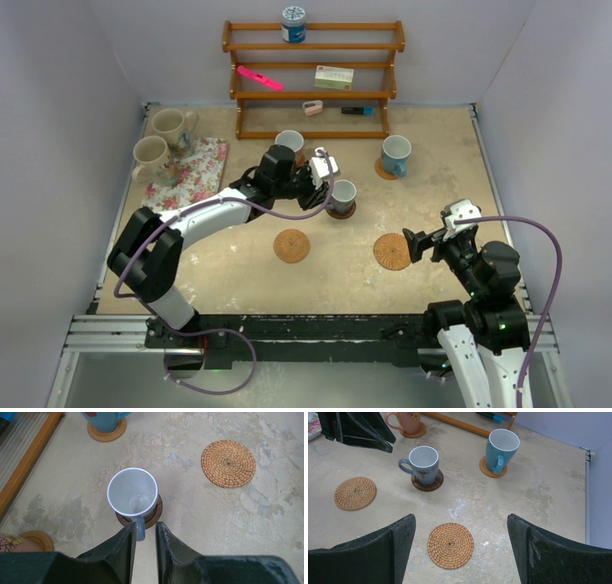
- Does reaching the small grey-blue cup at pixel 132,492 mean moving the hand left or right? Answer in a sentence.
- With respect to the fingers, the small grey-blue cup at pixel 132,492 is located on the left.
- Quick check: fingertips to the small grey-blue cup at pixel 132,492, along the approach axis, how far in millimetres? Answer in a sentence.
- Along the gripper's pointing direction, the small grey-blue cup at pixel 132,492 lies ahead of the fingertips by 107 millimeters.
